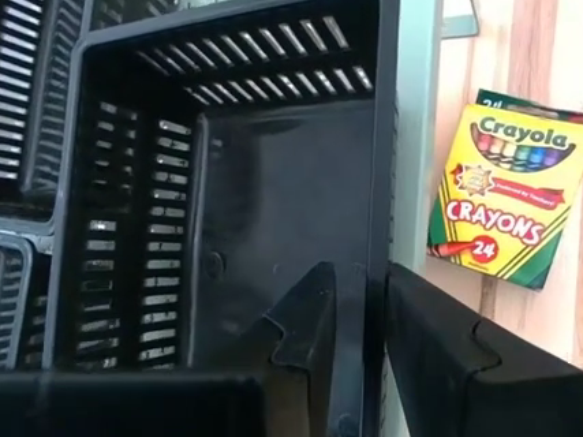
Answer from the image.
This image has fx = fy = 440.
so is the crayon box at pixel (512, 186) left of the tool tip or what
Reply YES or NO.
NO

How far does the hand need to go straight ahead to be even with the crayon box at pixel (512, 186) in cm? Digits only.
15

